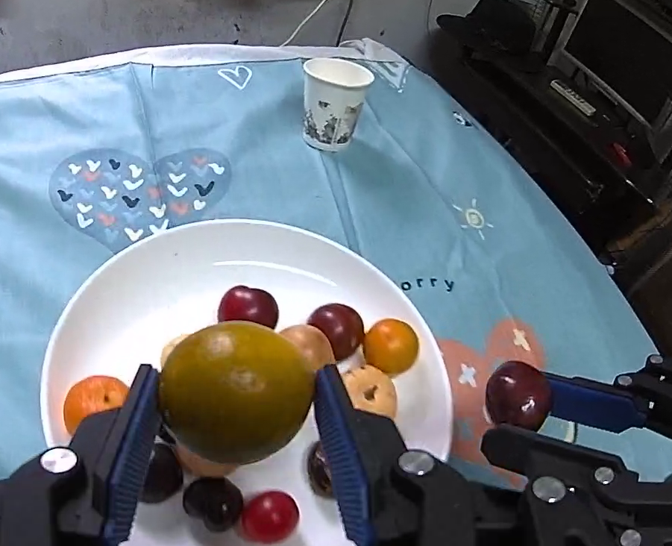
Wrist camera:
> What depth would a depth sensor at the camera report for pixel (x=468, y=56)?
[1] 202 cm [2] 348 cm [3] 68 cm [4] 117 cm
4
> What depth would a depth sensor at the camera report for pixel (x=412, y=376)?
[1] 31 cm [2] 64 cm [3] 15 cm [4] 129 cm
1
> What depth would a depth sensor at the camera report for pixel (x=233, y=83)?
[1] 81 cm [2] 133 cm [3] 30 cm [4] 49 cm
4
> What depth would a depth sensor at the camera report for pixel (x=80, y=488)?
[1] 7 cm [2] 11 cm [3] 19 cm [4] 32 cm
1
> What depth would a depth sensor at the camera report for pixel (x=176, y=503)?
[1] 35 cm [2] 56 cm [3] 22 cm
3
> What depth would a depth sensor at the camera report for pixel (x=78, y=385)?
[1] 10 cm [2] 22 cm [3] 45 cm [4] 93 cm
2
